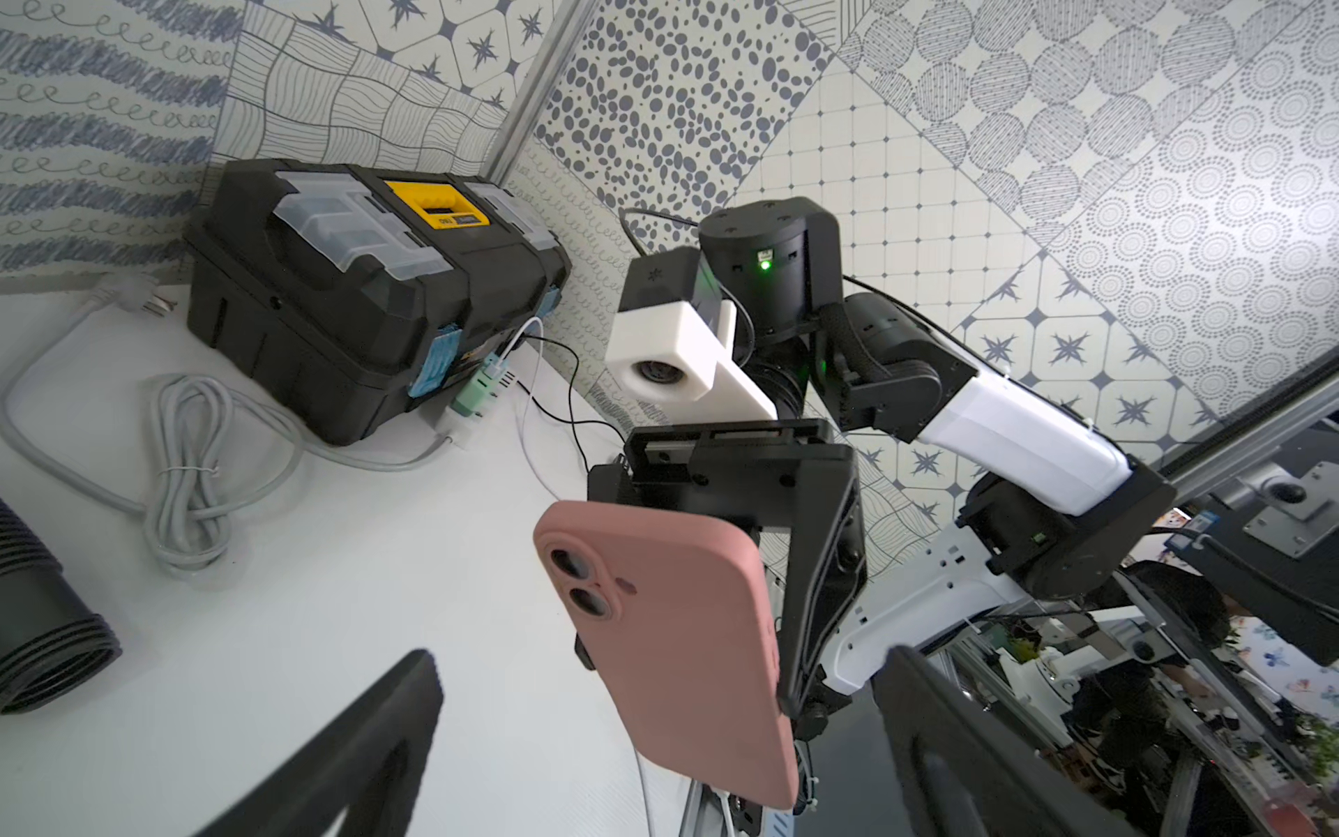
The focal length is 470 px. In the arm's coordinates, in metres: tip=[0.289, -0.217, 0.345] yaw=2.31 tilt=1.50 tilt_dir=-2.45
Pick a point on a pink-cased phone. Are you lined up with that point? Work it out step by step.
Pink-cased phone: at (657, 577)
Where the gripper would land if it went straight down: below the image
Error right in the image ~ 0.011 m
Error up in the image ~ 0.040 m
Image right, in the arm's axes = (cos(yaw), sin(yaw)) = (cos(2.31), sin(2.31)) = (-0.674, 0.739)
Image up, in the arm's axes = (-sin(yaw), cos(yaw)) = (-0.739, -0.674)
Move = error right * image right + error up * image up = 0.011 * (-0.674, 0.739) + 0.040 * (-0.739, -0.674) = (-0.037, -0.019) m
Target = tip + move = (0.289, -0.217) + (-0.037, -0.019) = (0.252, -0.236) m
Length of the move = sqrt((-0.037)**2 + (-0.019)**2) = 0.042 m
Lined up (within 0.02 m)? 0.042 >= 0.02, so no
